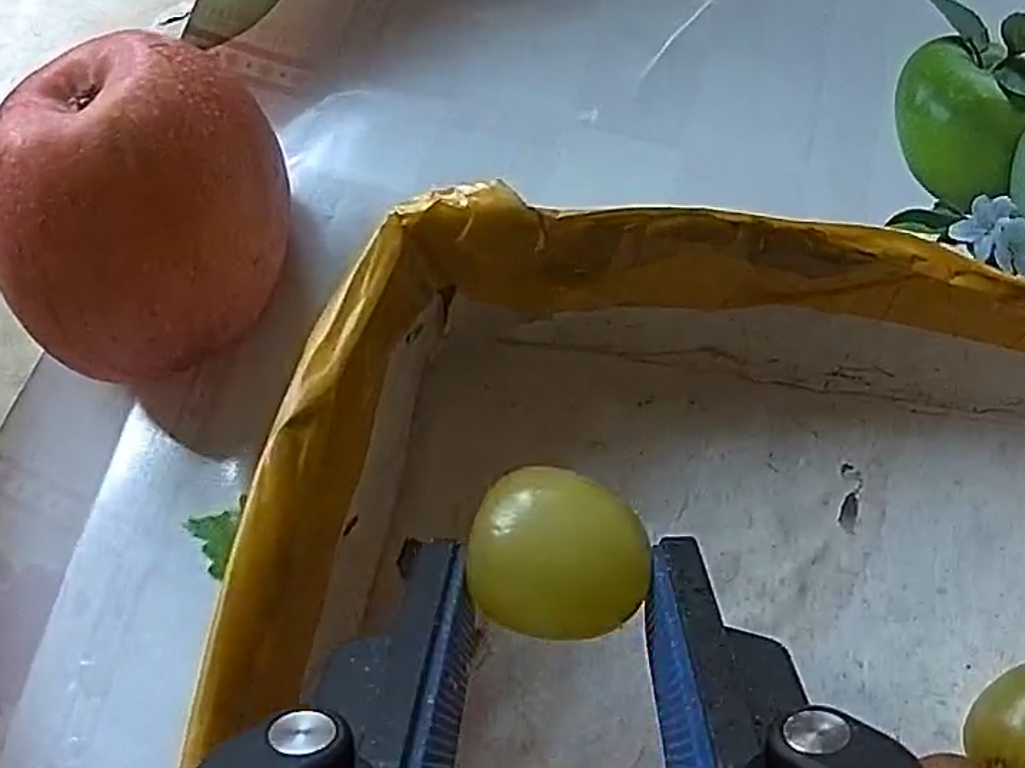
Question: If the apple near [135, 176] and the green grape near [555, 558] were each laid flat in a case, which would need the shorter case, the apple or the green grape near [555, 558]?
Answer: the green grape

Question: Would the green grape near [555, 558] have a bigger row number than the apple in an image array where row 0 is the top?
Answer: yes

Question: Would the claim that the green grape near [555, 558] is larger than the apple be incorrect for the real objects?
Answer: yes

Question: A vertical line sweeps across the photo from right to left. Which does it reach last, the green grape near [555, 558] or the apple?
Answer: the apple

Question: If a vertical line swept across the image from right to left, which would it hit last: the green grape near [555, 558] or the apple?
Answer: the apple

